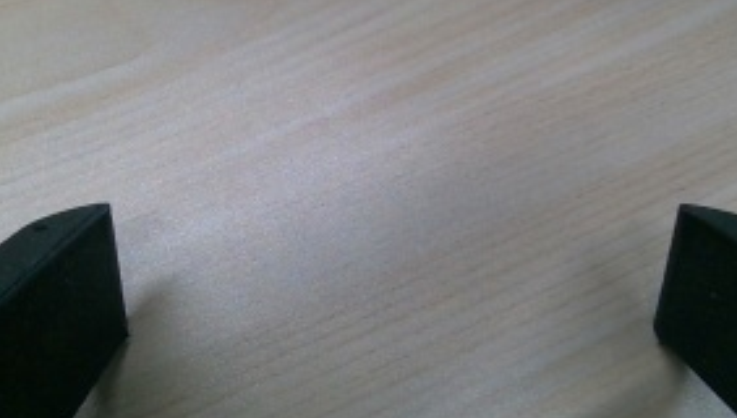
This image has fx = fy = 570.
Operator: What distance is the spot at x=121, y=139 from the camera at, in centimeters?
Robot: 15.6
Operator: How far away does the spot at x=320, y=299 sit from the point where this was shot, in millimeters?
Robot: 140
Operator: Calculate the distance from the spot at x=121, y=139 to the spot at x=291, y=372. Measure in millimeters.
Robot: 81
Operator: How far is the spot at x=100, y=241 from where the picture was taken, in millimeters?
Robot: 92
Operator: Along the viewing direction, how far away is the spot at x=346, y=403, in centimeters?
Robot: 13.0
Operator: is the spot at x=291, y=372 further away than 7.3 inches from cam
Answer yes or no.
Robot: No
